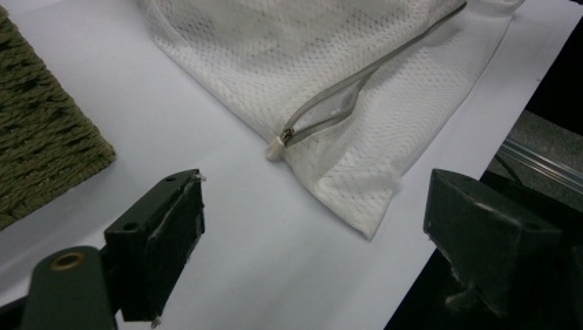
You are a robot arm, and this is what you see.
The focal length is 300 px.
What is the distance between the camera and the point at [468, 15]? Looks like 34.6 cm.
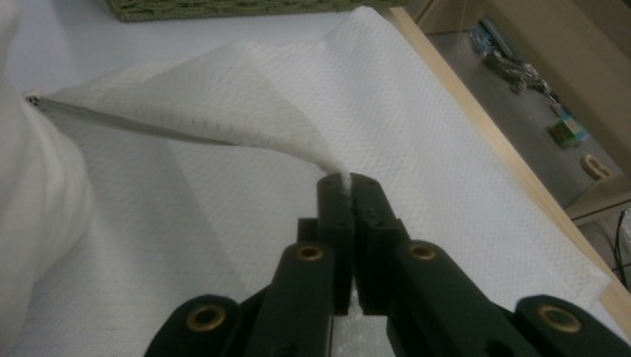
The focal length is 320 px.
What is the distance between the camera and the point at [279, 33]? Looks like 33.2 cm.
